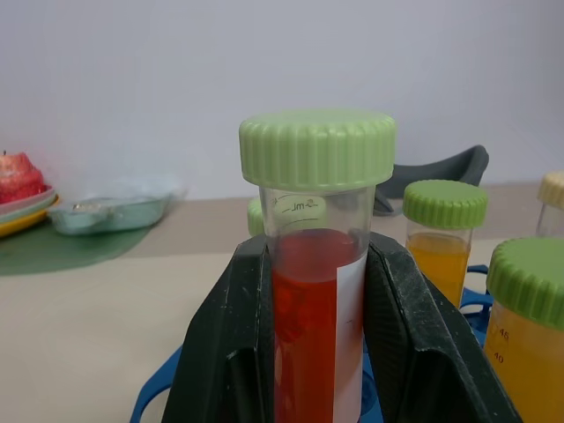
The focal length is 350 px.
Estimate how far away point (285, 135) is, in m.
0.064
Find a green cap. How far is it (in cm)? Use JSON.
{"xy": [441, 204], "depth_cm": 14.3}
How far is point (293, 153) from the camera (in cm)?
6.4
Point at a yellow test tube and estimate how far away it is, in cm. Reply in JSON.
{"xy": [525, 277], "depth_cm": 9.1}
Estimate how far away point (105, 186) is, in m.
0.537
